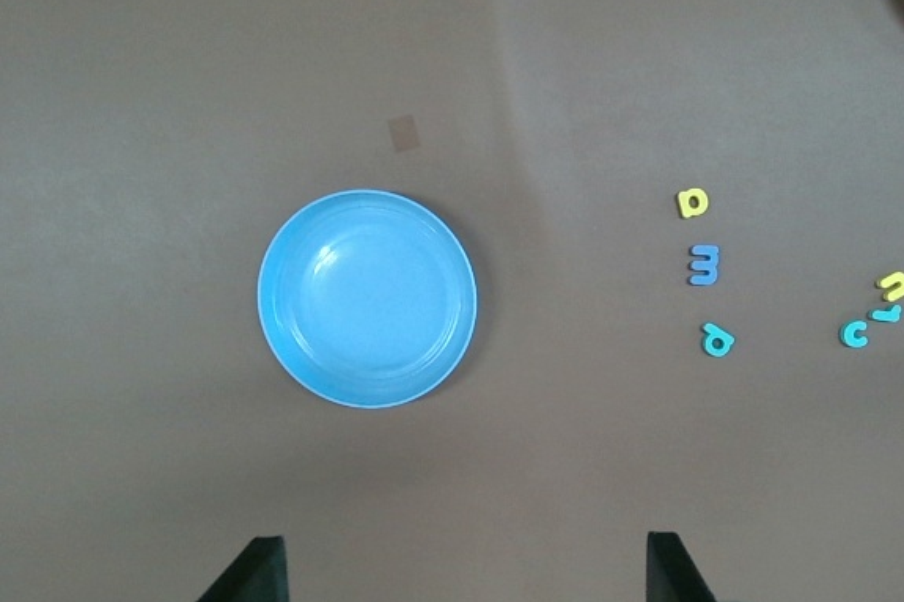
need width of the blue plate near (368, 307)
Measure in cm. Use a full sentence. The blue plate near (368, 307) measures 19.5 centimeters across.
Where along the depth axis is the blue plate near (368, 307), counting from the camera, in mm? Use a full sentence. In this image, the depth of the blue plate near (368, 307) is roughly 568 millimeters.
